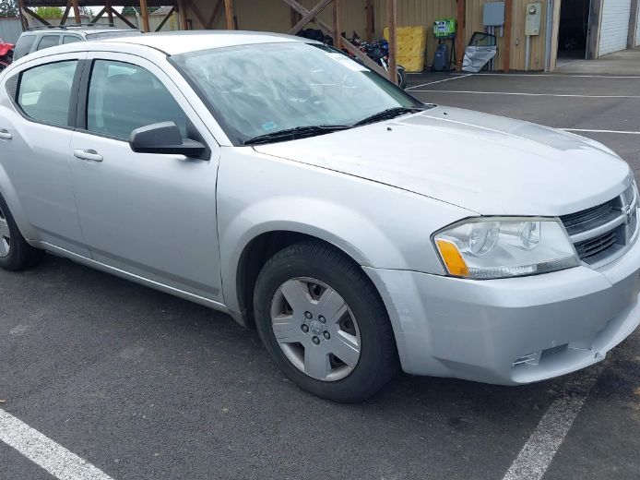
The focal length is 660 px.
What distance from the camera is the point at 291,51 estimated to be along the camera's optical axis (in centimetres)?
401

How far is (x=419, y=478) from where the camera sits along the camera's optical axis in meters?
2.57

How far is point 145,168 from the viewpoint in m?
3.45

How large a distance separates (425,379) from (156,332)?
5.32 feet

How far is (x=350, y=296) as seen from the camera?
9.08ft

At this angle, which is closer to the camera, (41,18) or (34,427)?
(34,427)

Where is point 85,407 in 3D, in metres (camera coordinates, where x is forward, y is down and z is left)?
(3.15, 0.80, 1.13)

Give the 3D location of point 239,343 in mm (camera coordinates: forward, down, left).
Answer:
(3715, 586, 456)

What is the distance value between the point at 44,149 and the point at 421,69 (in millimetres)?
16742

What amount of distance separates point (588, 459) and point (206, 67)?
261 cm

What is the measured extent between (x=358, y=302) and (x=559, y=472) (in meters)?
1.02

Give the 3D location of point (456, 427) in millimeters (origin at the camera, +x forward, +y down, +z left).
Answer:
(2883, 818, -596)

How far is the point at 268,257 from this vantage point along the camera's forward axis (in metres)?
3.23

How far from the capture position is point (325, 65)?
13.2ft

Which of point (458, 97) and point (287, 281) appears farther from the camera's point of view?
point (458, 97)

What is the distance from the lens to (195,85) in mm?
3371

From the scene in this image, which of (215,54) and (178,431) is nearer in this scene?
(178,431)

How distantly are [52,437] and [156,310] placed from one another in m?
1.32

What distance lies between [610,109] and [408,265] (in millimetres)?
10129

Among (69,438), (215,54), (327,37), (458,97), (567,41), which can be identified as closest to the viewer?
(69,438)

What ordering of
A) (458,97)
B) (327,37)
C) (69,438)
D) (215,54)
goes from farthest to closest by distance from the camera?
(327,37), (458,97), (215,54), (69,438)

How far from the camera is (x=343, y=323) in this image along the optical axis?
2914 millimetres

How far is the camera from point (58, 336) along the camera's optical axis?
3.90m
